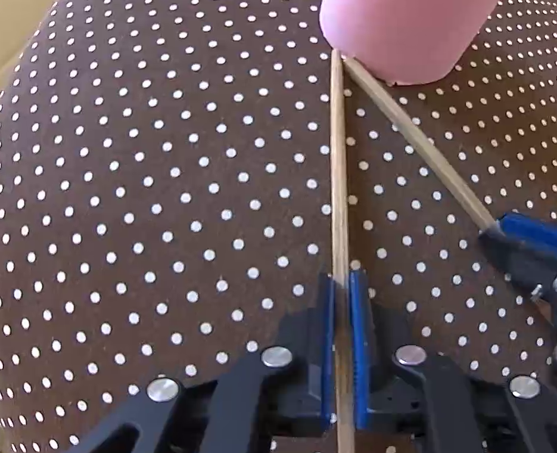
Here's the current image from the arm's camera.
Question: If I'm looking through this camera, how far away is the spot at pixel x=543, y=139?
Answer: It's roughly 15.4 centimetres from the lens.

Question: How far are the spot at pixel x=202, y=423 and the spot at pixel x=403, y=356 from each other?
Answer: The distance is about 4.6 centimetres.

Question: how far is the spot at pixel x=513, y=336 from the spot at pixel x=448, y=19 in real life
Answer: approx 13.2 centimetres

